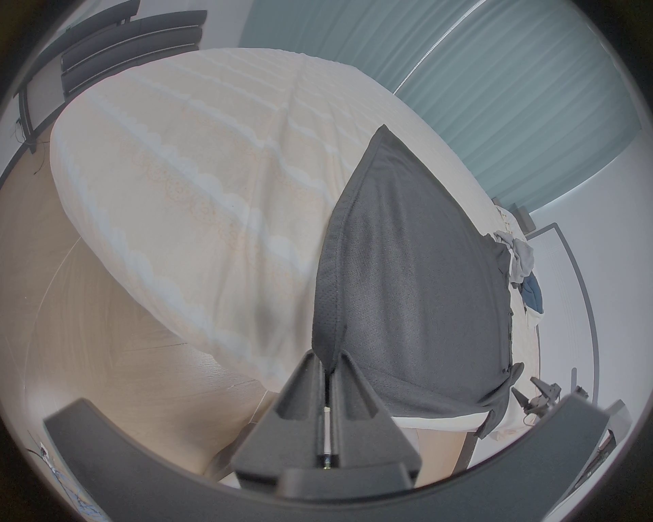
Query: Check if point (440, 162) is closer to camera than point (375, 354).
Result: No.
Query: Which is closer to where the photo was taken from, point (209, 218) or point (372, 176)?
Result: Point (209, 218) is the nearer one.
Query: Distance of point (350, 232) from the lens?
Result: Its depth is about 151 mm.
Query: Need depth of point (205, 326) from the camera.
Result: About 92 mm from the camera.
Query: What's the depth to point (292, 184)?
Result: Close to 148 mm.
